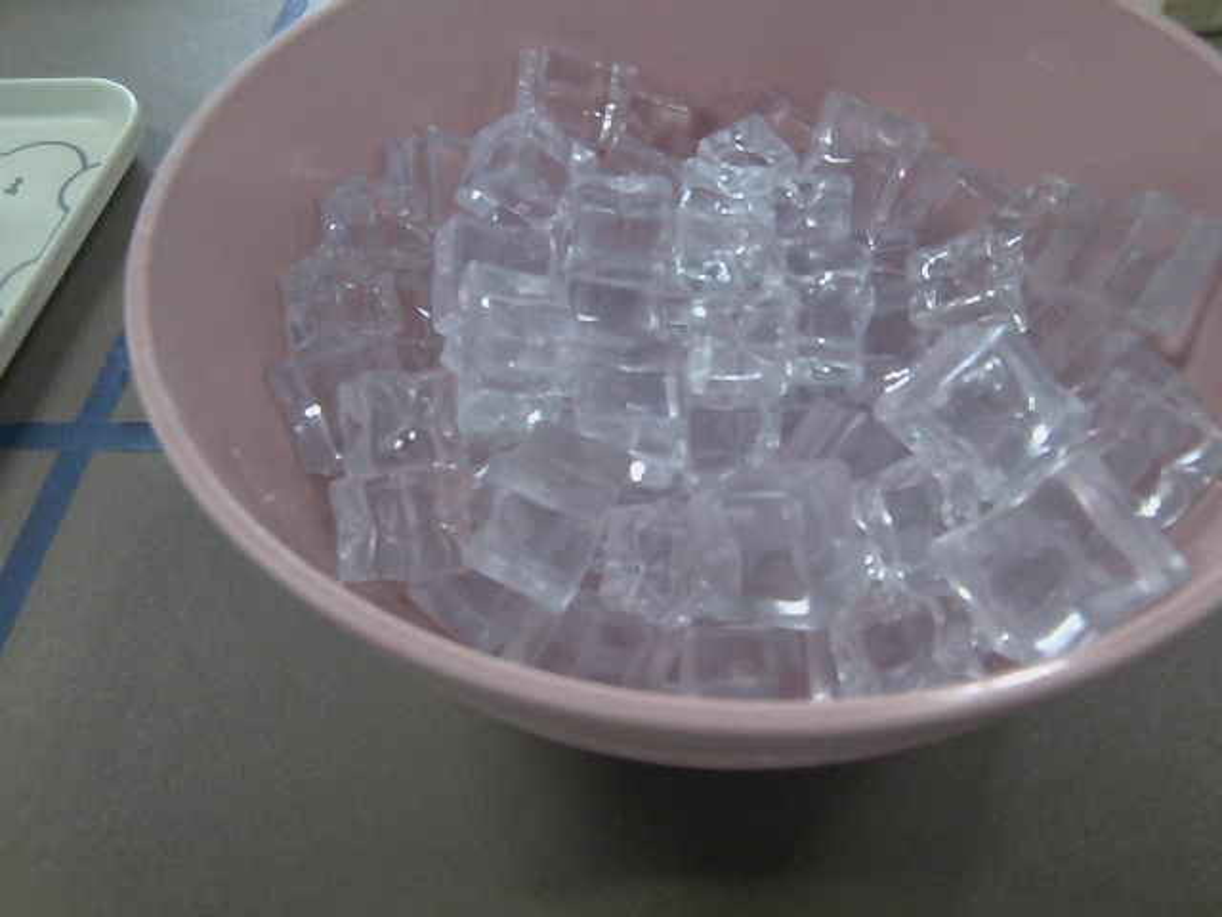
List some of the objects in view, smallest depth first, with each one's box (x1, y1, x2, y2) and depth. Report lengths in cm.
clear plastic ice cube: [462, 422, 630, 611], 15.7 cm
clear plastic ice cube: [328, 468, 464, 583], 15.9 cm
pink bowl: [128, 0, 1222, 768], 18.3 cm
clear plastic ice cube: [321, 178, 430, 267], 19.8 cm
clear plastic ice cube: [808, 90, 928, 231], 21.1 cm
clear plastic ice cube: [516, 46, 611, 149], 22.2 cm
clear plastic ice cube: [601, 65, 699, 159], 22.8 cm
white tray: [0, 78, 143, 373], 32.8 cm

